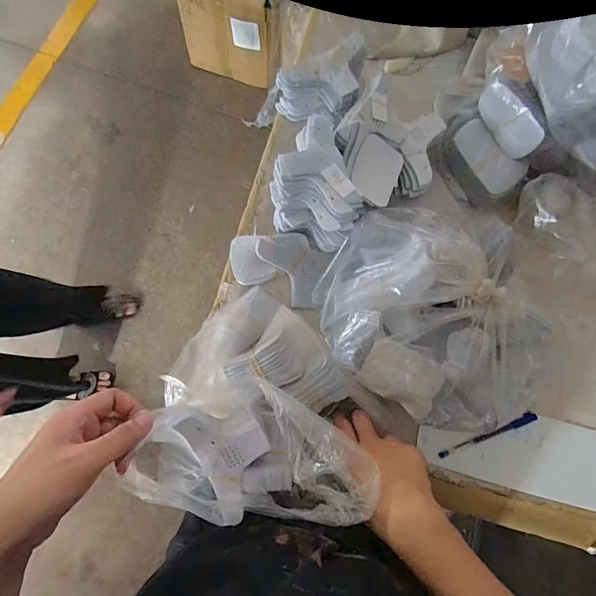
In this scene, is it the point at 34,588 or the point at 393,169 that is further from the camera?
the point at 34,588

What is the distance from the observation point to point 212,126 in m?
1.579

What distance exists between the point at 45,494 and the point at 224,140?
1501 millimetres

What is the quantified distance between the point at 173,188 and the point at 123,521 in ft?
3.961

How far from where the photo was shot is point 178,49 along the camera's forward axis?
1647mm

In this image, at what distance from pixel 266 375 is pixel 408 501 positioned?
0.210 metres

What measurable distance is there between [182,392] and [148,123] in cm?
151.3

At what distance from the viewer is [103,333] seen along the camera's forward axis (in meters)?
1.397

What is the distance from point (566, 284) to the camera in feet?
1.636

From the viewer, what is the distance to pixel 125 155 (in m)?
1.596

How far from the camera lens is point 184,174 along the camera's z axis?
1.555m

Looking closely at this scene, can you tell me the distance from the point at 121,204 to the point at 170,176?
223 mm

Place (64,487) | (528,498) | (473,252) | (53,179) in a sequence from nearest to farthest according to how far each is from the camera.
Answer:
(64,487) → (473,252) → (528,498) → (53,179)

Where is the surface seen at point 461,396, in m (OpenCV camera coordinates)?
(0.190, 0.114, 0.455)

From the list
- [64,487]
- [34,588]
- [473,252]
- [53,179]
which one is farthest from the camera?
[53,179]

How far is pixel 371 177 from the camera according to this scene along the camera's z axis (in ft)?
1.779

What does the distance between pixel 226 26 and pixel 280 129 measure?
113.1cm

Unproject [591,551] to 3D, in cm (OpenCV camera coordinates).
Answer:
(37.2, 32.1, 49.7)

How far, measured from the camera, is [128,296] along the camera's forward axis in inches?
55.97

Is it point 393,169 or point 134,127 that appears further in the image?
point 134,127

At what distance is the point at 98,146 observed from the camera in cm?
160.4

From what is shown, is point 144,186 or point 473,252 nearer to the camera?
point 473,252

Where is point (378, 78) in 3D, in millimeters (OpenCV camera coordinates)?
(112, -308, 550)
